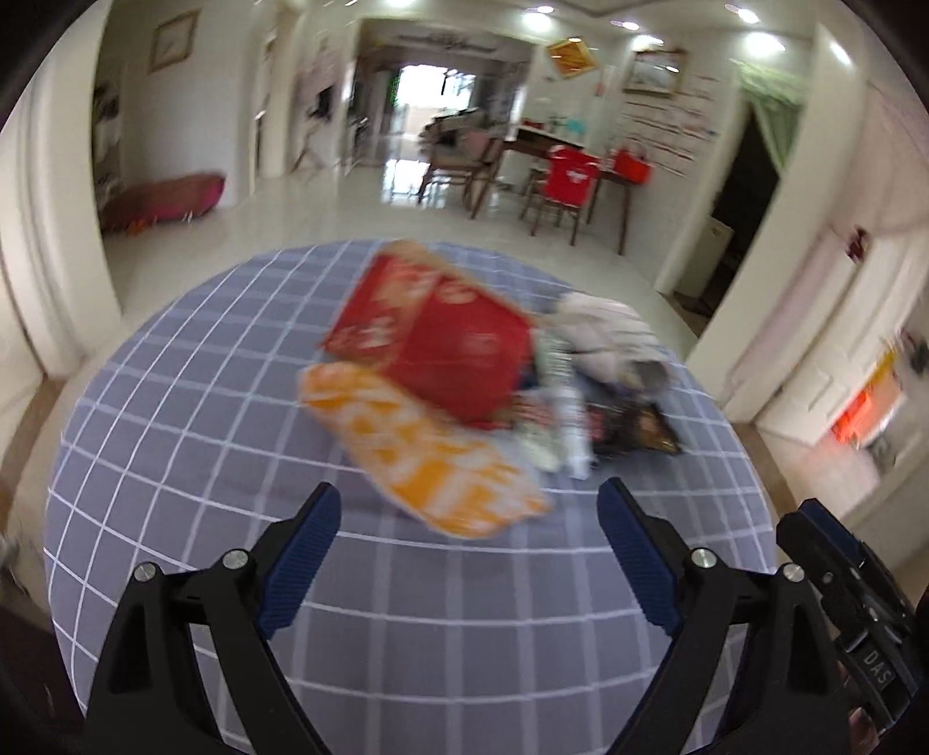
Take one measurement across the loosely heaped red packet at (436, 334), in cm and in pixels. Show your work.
Real size ≈ 6.8 cm
Opposite edges: (406, 388), (470, 277)
Size in pixels = √((470 − 406)² + (388 − 277)²) = 128 px
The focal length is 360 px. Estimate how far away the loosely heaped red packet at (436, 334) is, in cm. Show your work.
Distance from the camera = focal length × real size / size in pixels = 360 × 6.8 / 128 = 19.1 cm
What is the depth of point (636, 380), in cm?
25.7
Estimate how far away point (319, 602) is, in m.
0.123
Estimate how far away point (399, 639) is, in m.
0.120
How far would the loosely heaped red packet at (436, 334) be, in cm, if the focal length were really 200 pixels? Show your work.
Distance from the camera = focal length × real size / size in pixels = 200 × 6.8 / 128 = 10.6 cm
